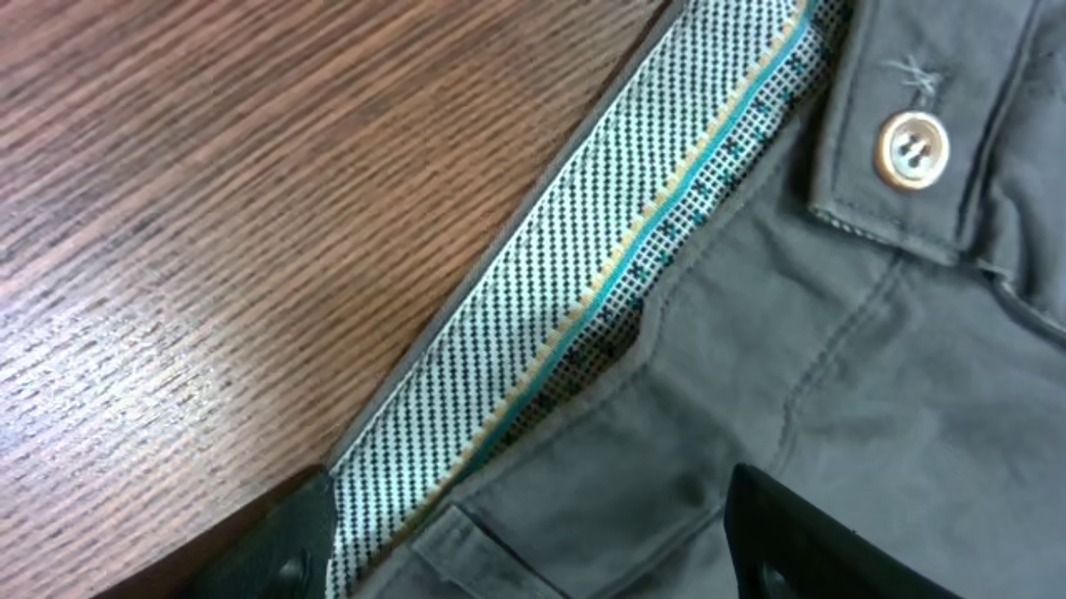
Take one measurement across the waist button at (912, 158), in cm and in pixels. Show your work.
Physical size ≈ 1.5 cm
Edge pixels: (912, 112), (912, 190)
Size in pixels = 190 - 112 = 78 px
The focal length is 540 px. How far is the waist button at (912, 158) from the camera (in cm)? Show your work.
Distance from the camera = focal length * physical size / size in pixels = 540 * 1.5 / 78 = 10.4 cm
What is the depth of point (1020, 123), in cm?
10.9
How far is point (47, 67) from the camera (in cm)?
8.1
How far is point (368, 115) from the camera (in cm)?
9.2
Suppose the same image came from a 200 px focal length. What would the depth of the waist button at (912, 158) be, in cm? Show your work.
Distance from the camera = focal length * physical size / size in pixels = 200 * 1.5 / 78 = 3.8 cm
